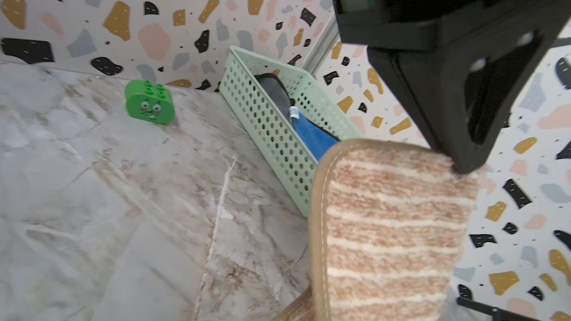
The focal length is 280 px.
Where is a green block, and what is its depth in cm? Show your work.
Position in the image: (149, 103)
Opposite edges: (145, 120), (154, 84)
Apparent size = √((154 − 145)² + (120 − 84)²) = 37 px
Real size ≈ 4.8 cm
Distance = focal length × real size / apparent size = 280 × 4.8 / 37 = 36.3 cm
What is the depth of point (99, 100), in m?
0.37
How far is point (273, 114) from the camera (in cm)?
46.8
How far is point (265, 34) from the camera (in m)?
0.61
